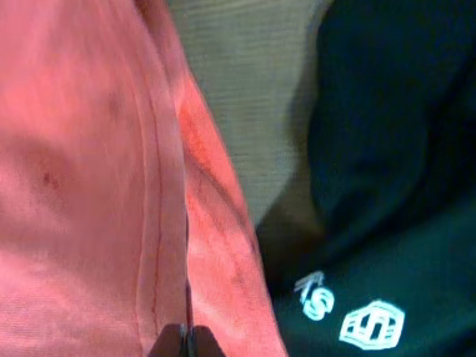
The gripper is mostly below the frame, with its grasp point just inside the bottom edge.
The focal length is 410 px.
Which is nearer to the fingertips of the gripper, the small white logo near (372, 322) or the black garment near (447, 136)?
1: the small white logo
2: the black garment

1

